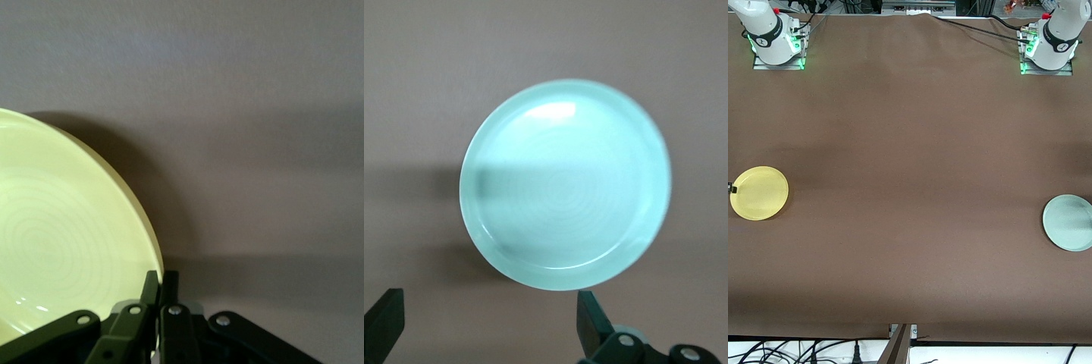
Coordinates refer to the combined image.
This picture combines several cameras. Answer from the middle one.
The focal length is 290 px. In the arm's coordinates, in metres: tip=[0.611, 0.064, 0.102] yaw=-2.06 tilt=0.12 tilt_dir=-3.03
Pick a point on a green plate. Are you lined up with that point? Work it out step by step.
Green plate: at (565, 183)
Where the gripper would land: (490, 229)
Error right in the picture ≈ 0.071 m
Error up in the picture ≈ 0.040 m
Picture right, in the arm's axes = (cos(yaw), sin(yaw)) = (cos(-2.06), sin(-2.06)) = (-0.470, -0.883)
Picture up, in the arm's axes = (-sin(yaw), cos(yaw)) = (0.883, -0.470)
Move = error right × picture right + error up × picture up = 0.071 × (-0.470, -0.883) + 0.040 × (0.883, -0.470) = (0.002, -0.081) m
Target = tip + move = (0.611, 0.064) + (0.002, -0.081) = (0.613, -0.017) m
Length of the move = √(0.002² + (-0.081)²) = 0.081 m
Lined up (within 0.02 m)? 0.081 ≥ 0.02, so no
